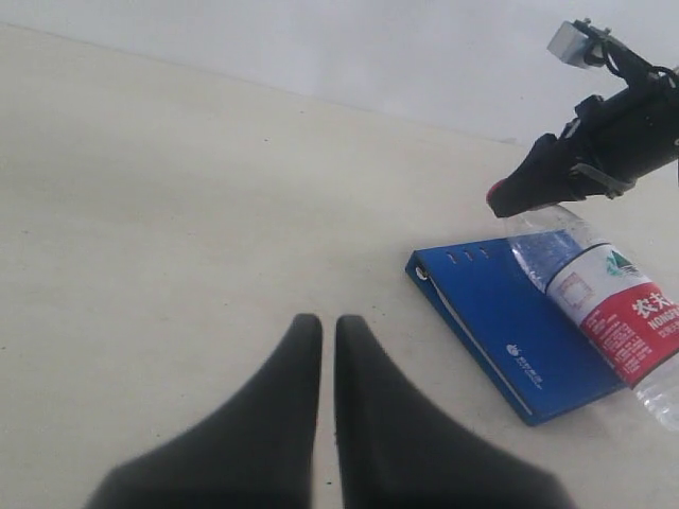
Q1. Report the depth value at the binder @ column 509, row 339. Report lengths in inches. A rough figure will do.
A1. 15 in.

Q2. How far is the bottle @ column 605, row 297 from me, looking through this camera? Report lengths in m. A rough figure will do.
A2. 0.35 m.

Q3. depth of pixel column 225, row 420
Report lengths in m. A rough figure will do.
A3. 0.07 m.

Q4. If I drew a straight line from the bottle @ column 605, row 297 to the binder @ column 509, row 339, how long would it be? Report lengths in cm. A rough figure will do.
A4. 7 cm.

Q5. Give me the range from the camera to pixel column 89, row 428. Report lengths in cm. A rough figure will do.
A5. 27 cm.

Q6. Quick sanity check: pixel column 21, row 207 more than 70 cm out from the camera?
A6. No.

